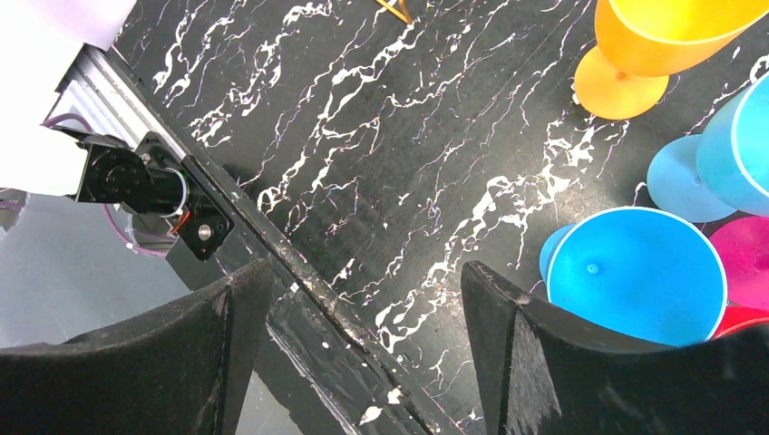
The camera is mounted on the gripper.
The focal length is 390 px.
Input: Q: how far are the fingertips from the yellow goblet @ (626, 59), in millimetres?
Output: I'd put it at 215 millimetres.
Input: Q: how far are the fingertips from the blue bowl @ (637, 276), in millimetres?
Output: I'd put it at 221 millimetres.
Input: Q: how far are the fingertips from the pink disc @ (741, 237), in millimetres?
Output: I'd put it at 341 millimetres.
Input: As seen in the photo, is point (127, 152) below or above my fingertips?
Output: Point (127, 152) appears above the fingertips in the photo.
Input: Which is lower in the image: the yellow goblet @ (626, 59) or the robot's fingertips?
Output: In the image, the robot's fingertips appear lower than the yellow goblet @ (626, 59).
